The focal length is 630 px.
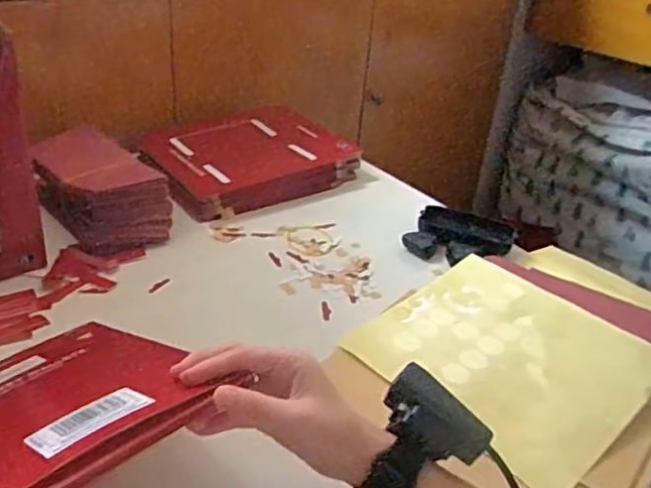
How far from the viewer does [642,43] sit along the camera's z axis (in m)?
1.348

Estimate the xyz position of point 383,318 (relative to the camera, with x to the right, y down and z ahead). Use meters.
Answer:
(0.057, 0.075, 0.633)

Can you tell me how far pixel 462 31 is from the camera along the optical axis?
57.27 inches

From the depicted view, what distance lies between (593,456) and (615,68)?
1.147 meters

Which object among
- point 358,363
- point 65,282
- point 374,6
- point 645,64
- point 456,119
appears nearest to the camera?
point 358,363

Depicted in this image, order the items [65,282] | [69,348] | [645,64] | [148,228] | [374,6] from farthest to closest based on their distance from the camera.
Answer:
[645,64] > [374,6] > [148,228] > [65,282] > [69,348]

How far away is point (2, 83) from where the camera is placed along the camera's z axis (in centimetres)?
54.6

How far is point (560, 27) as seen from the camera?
57.15 inches

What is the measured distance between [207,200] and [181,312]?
0.202 meters

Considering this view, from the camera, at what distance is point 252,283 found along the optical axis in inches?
26.11

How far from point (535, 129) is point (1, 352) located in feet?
4.270

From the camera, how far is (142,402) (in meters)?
0.377

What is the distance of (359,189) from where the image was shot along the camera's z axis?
868 millimetres

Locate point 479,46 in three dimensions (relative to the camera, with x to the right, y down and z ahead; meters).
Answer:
(0.346, -0.449, 1.466)

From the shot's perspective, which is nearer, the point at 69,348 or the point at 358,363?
the point at 69,348

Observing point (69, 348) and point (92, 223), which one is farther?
point (92, 223)

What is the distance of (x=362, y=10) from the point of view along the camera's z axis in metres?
1.108

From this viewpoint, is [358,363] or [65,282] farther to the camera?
[65,282]

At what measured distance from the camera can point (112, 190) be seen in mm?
665

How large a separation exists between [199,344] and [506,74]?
117.4 cm

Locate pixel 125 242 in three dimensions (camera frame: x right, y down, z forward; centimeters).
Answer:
(-22.1, -0.2, 67.7)

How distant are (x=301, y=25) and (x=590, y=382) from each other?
28.78 inches

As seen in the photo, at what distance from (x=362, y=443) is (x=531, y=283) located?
0.354 metres
